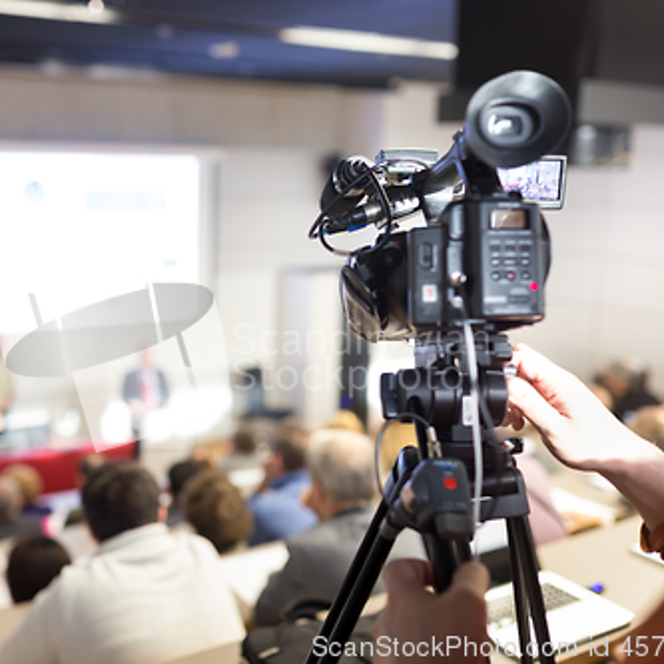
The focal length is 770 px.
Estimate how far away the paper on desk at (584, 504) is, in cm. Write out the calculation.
Opposite edges: (551, 496), (615, 520)
True size ≈ 26.2 cm
Size in pixels = √((615 − 551)² + (520 − 496)²) = 68 px
Depth = focal length × true size / size in pixels = 770 × 26.2 / 68 = 296.7 cm
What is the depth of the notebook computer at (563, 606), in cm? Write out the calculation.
Opposite edges: (488, 615), (633, 615)
True size ≈ 28.0 cm
Size in pixels = 633 − 488 = 145 px
Depth = focal length × true size / size in pixels = 770 × 28.0 / 145 = 148.7 cm
